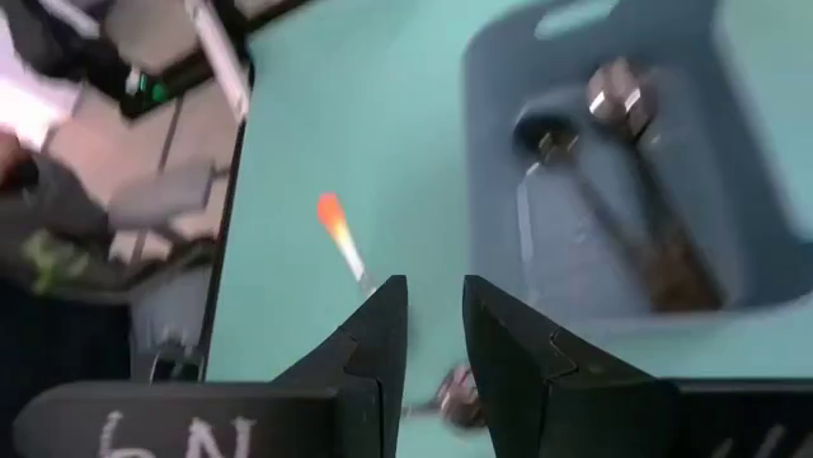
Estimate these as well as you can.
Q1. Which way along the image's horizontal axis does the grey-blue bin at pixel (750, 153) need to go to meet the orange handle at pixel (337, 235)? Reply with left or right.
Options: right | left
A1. left

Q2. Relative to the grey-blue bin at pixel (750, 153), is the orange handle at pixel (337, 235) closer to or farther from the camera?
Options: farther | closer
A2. farther

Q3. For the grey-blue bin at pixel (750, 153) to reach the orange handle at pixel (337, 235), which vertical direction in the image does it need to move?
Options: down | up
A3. down

